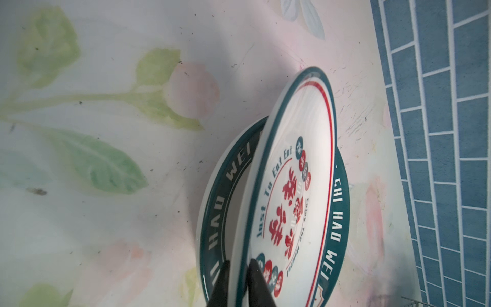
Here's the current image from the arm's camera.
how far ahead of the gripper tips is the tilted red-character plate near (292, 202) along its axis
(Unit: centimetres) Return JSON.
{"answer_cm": 5.6}
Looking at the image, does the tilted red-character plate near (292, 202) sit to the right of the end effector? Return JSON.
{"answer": true}
